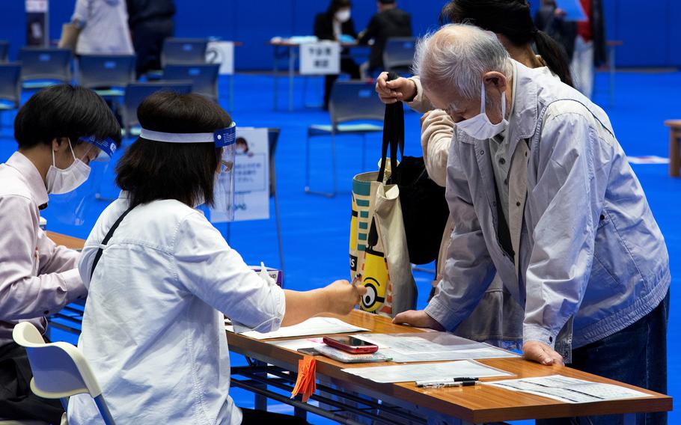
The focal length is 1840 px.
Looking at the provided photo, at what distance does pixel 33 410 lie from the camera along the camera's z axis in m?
5.14

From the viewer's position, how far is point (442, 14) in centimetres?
565

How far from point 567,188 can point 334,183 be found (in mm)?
12422

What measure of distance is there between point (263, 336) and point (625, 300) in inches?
40.1

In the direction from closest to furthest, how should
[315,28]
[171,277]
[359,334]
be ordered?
[171,277], [359,334], [315,28]

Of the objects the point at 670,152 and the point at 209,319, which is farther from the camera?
the point at 670,152

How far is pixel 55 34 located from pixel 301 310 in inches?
1359

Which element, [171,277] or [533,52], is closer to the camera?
[171,277]

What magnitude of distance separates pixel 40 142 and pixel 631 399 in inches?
92.4

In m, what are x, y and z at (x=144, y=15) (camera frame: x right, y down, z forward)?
(-2.68, -2.69, 25.11)

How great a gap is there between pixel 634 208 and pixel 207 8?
35848 mm

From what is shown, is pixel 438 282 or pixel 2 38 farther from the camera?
pixel 2 38

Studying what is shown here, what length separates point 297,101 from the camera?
99.9ft

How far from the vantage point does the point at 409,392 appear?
4092 millimetres

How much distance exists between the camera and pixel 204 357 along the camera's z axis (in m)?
4.32

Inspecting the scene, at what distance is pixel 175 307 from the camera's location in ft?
13.9

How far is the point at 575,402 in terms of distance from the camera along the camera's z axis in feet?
12.7

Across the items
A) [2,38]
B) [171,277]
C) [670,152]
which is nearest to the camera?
[171,277]

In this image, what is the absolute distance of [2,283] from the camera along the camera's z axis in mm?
5108

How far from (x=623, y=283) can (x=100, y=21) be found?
61.6ft

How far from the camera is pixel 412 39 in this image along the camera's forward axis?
26.3 m

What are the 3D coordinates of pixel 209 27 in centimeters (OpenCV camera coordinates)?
(-285, -404, 4012)

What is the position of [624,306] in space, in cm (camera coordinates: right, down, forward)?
(73, 24, 473)
